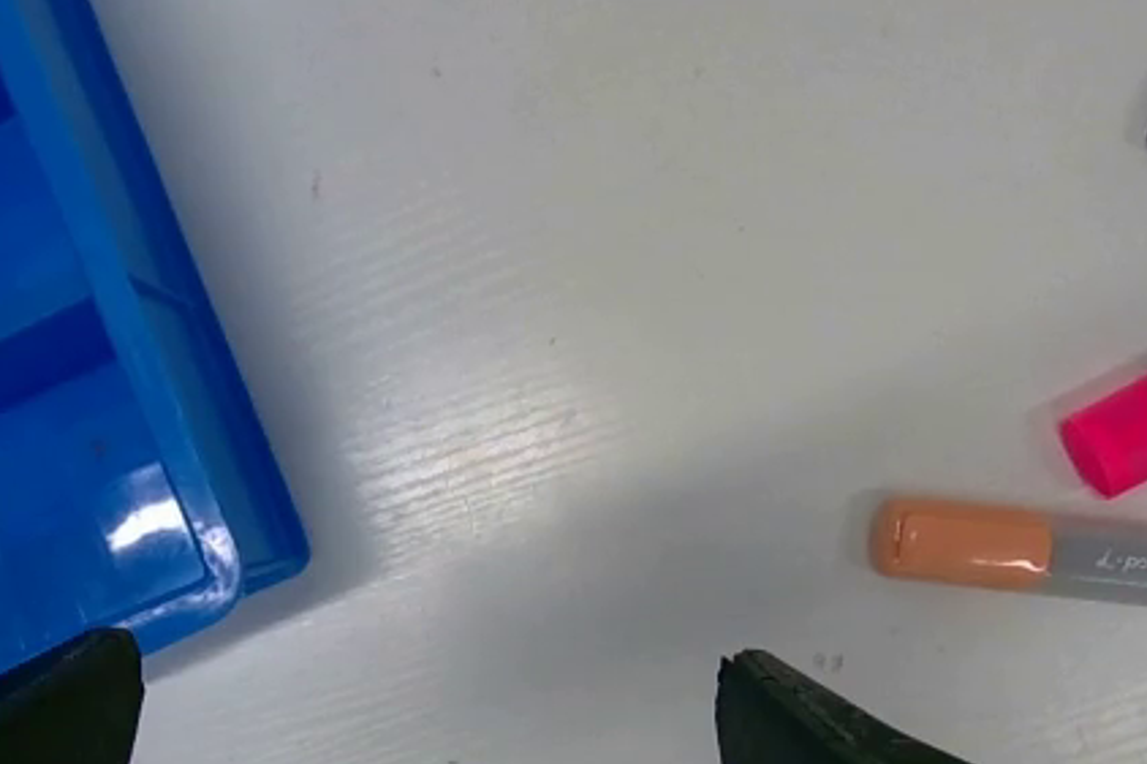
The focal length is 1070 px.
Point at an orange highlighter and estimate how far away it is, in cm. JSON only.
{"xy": [1004, 547], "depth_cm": 29.8}
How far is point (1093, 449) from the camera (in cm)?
29.6
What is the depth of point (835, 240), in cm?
31.4
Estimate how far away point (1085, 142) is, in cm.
30.5
